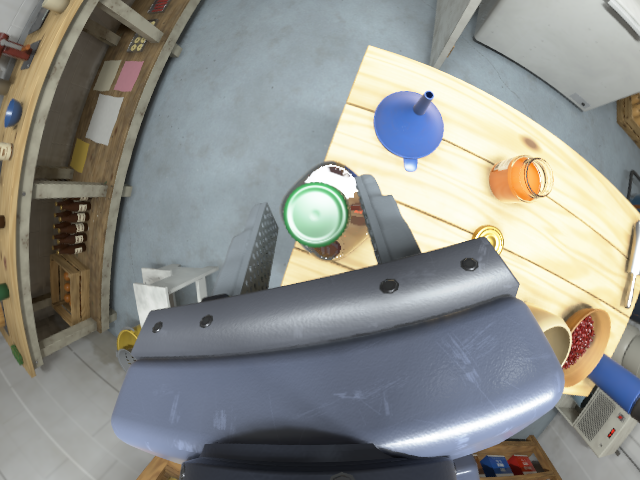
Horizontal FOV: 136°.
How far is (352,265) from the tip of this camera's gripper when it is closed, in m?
0.282

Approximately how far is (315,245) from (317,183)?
33 mm

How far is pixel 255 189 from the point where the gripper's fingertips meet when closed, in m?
1.238

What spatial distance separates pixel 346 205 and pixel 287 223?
0.108 ft

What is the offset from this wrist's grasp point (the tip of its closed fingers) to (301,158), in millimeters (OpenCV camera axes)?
(-88, -379, 1125)

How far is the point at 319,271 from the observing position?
1.417 ft

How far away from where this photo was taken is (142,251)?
1467mm

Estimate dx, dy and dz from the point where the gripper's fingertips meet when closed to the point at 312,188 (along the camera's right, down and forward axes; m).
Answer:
(-0.001, -0.006, -0.014)

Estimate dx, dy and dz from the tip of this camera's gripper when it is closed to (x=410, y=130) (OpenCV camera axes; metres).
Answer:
(0.130, -0.132, 0.186)

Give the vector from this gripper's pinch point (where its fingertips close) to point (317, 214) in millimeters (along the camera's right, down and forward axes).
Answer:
(2, 8, -13)

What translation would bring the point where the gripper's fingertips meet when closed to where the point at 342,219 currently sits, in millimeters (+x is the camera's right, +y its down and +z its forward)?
(15, 10, -14)

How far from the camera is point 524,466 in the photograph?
106.5 centimetres

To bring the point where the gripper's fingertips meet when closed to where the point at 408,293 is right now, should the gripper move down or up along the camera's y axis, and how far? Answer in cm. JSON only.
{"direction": "down", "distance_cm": 3.3}

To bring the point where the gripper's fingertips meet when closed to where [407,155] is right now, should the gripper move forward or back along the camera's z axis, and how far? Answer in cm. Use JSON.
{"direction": "forward", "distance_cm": 22.8}

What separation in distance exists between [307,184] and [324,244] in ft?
0.109

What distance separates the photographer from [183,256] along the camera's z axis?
1428mm

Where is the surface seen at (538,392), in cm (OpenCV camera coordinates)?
(3.7, 2.6, 3.0)

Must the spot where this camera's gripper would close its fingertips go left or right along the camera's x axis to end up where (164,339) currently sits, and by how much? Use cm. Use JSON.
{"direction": "left", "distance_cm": 4.3}

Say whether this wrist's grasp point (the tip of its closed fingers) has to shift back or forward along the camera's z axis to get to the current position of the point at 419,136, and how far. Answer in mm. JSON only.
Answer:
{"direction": "forward", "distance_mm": 192}

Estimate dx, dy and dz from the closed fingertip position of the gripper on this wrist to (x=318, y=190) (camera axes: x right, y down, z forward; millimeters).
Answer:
(2, -5, -14)
